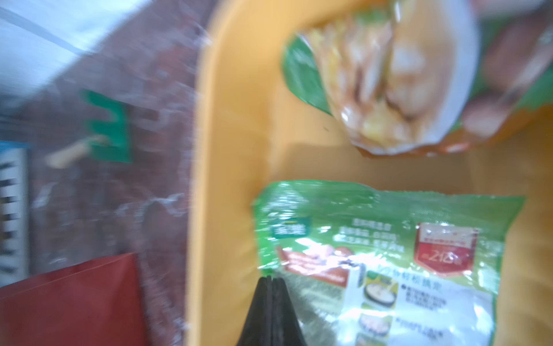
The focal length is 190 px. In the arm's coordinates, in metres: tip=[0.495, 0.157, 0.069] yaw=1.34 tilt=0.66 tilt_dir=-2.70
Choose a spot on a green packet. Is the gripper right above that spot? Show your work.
Green packet: pixel (386, 262)
Going straight down, the gripper lands at: (295, 259)
Error right in the picture ≈ 0.052 m
Error up in the picture ≈ 0.007 m
Picture right, in the arm's axes = (cos(yaw), sin(yaw)) = (cos(1.34), sin(1.34)) = (0.229, 0.973)
Picture up, in the arm's axes = (-sin(yaw), cos(yaw)) = (-0.973, 0.229)
Move = error right × picture right + error up × picture up = 0.052 × (0.229, 0.973) + 0.007 × (-0.973, 0.229) = (0.005, 0.052) m
Target = tip + move = (0.495, 0.157) + (0.005, 0.052) = (0.500, 0.209) m
Length of the move = √(0.005² + 0.052²) = 0.052 m
Lined up (within 0.02 m)? 0.052 ≥ 0.02, so no
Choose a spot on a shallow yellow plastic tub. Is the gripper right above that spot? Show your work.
Shallow yellow plastic tub: pixel (265, 138)
Going straight down, the gripper lands at: (295, 259)
Error right in the picture ≈ -0.024 m
Error up in the picture ≈ 0.077 m
Picture right, in the arm's axes = (cos(yaw), sin(yaw)) = (cos(1.34), sin(1.34)) = (0.229, 0.973)
Picture up, in the arm's axes = (-sin(yaw), cos(yaw)) = (-0.973, 0.229)
Move = error right × picture right + error up × picture up = -0.024 × (0.229, 0.973) + 0.077 × (-0.973, 0.229) = (-0.080, -0.006) m
Target = tip + move = (0.495, 0.157) + (-0.080, -0.006) = (0.415, 0.151) m
Length of the move = √((-0.080)² + (-0.006)²) = 0.080 m
Lined up (within 0.02 m)? 0.080 ≥ 0.02, so no
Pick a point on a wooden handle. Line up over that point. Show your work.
Wooden handle: pixel (66, 156)
Going straight down, the gripper lands at: (295, 259)
Error right in the picture ≈ -0.324 m
Error up in the picture ≈ 0.079 m
Picture right, in the arm's axes = (cos(yaw), sin(yaw)) = (cos(1.34), sin(1.34)) = (0.229, 0.973)
Picture up, in the arm's axes = (-sin(yaw), cos(yaw)) = (-0.973, 0.229)
Move = error right × picture right + error up × picture up = -0.324 × (0.229, 0.973) + 0.079 × (-0.973, 0.229) = (-0.151, -0.297) m
Target = tip + move = (0.495, 0.157) + (-0.151, -0.297) = (0.344, -0.140) m
Length of the move = √((-0.151)² + (-0.297)²) = 0.333 m
Already lined up (within 0.02 m)? 0.333 ≥ 0.02, so no
